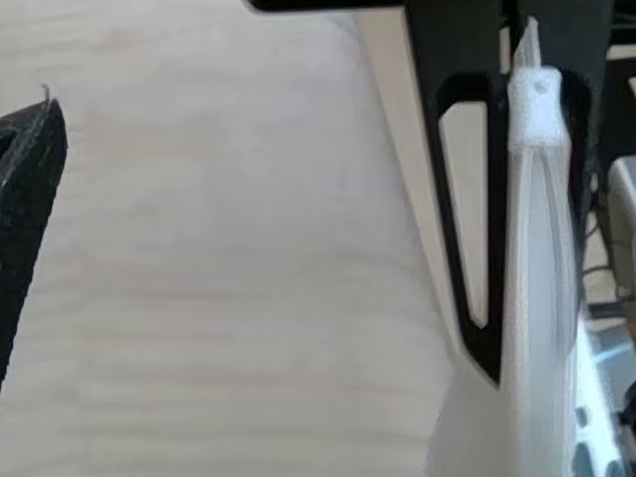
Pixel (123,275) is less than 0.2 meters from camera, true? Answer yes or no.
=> no
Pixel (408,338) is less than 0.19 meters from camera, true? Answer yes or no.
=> no
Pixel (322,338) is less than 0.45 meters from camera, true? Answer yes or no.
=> yes
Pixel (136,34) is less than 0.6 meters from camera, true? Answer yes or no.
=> yes
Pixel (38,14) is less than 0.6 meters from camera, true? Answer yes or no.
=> yes
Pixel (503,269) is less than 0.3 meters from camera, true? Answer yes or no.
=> yes
